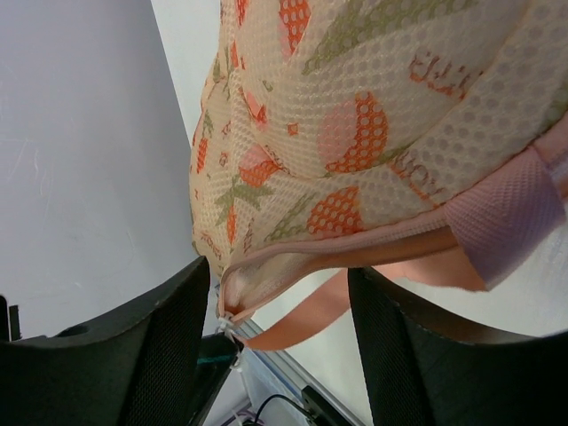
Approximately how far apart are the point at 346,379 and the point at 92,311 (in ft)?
1.022

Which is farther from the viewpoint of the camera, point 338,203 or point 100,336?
point 338,203

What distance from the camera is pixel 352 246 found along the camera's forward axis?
0.311ft

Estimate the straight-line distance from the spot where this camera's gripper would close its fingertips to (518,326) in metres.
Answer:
0.111

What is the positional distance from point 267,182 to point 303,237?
0.022m

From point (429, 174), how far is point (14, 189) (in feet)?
1.283

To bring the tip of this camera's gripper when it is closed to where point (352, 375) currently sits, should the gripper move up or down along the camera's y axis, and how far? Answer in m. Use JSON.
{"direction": "down", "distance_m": 0.114}

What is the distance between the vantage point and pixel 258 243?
0.115m

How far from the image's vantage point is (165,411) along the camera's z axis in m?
0.092

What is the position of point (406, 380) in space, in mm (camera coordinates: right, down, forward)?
(28, 37, 81)

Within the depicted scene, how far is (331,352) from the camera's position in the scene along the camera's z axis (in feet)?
1.040

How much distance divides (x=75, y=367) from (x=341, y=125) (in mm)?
75

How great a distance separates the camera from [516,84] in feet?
0.229

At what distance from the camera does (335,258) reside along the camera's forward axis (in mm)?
103

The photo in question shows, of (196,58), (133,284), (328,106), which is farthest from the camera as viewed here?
(133,284)

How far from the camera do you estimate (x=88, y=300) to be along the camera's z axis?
41.7cm

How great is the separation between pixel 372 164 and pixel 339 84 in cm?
2.2

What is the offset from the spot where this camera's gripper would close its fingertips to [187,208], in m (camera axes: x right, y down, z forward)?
(-0.128, -0.035, 0.315)

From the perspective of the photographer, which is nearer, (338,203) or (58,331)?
(338,203)

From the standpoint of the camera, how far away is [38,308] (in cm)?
38.3

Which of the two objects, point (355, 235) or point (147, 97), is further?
point (147, 97)

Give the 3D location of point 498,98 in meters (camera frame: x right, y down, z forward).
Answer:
(0.043, -0.025, 0.071)

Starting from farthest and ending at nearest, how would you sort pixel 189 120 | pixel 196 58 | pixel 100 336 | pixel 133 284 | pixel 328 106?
1. pixel 133 284
2. pixel 189 120
3. pixel 196 58
4. pixel 328 106
5. pixel 100 336

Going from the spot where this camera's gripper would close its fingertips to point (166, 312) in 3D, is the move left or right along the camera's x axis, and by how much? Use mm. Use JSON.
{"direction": "left", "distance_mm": 30}

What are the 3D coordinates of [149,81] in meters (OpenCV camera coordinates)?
(-0.150, -0.152, 0.383)

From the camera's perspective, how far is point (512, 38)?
0.069 metres

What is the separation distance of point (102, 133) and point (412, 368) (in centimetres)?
38.8
